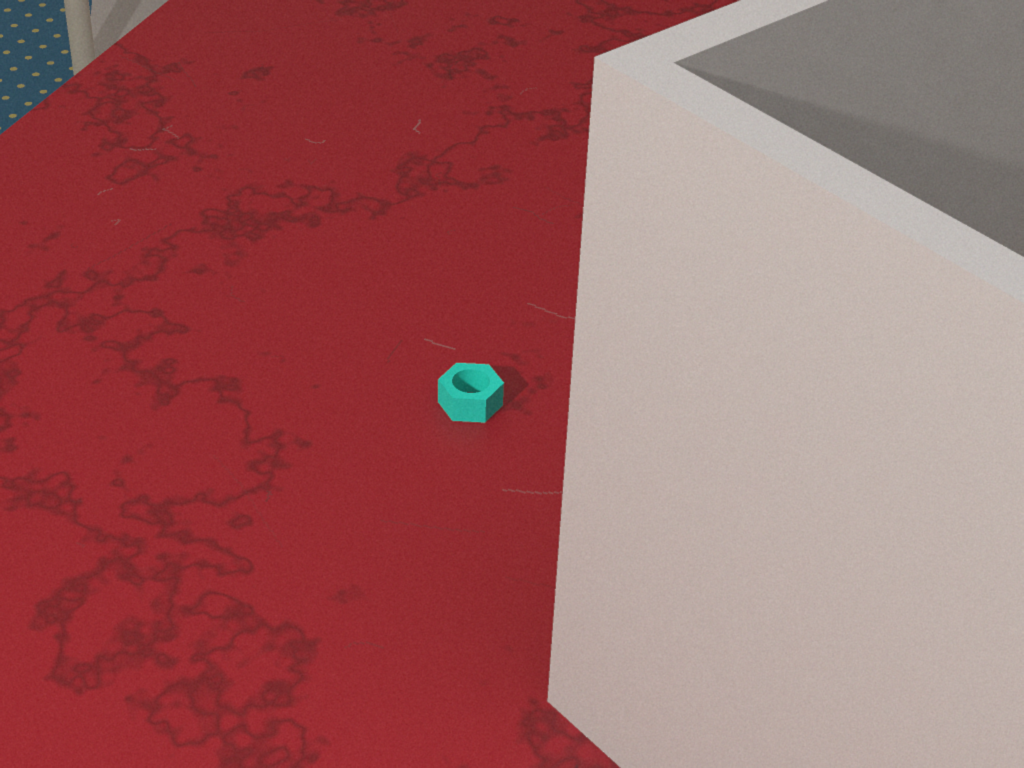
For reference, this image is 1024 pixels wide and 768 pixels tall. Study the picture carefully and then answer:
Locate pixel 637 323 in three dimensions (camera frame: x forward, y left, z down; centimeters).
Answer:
(33.3, -2.4, -1.1)

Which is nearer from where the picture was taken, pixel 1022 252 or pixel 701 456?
pixel 701 456

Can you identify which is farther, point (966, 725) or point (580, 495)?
point (580, 495)

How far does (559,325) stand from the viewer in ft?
1.753

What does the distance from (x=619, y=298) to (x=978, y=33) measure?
0.106m

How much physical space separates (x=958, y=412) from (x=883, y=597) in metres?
0.046

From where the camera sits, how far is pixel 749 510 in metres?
0.328

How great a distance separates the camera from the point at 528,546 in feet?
1.505

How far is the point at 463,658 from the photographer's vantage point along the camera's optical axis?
0.428 metres

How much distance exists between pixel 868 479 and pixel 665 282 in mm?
52

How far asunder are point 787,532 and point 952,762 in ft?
0.162

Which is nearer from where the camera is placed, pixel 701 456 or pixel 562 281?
pixel 701 456

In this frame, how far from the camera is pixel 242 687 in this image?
1.371ft

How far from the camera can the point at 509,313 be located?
1.765 ft

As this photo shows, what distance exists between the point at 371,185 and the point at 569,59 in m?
0.115

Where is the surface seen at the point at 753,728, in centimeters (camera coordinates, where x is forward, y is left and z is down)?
(35.5, -4.9, 6.9)

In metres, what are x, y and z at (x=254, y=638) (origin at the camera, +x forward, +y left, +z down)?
(0.430, 0.063, 0.062)

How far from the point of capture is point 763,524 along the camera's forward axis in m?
0.327

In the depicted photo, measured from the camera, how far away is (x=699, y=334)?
319 millimetres

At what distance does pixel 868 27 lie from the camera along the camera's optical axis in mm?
346

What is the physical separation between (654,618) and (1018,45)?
0.149m

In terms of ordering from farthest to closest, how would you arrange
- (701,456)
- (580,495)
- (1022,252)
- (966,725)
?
(1022,252) > (580,495) > (701,456) > (966,725)

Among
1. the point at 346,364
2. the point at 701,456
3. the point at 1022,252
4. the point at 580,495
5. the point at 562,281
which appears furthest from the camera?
the point at 562,281
